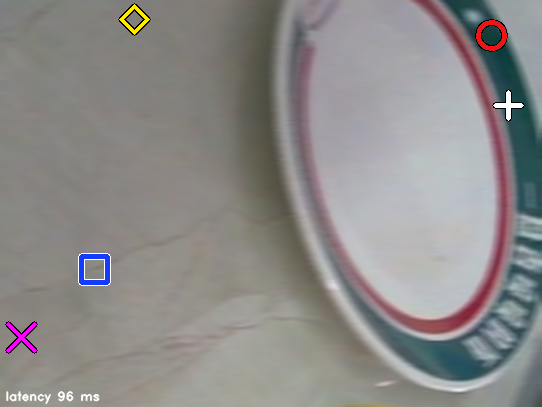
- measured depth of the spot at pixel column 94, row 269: 19 centimeters
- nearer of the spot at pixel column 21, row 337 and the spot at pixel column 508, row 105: The spot at pixel column 21, row 337
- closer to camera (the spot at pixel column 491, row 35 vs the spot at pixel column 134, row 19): The spot at pixel column 134, row 19
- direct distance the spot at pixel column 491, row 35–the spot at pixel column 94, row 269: 24 centimeters
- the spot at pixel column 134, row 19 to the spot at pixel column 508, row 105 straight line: 21 centimeters
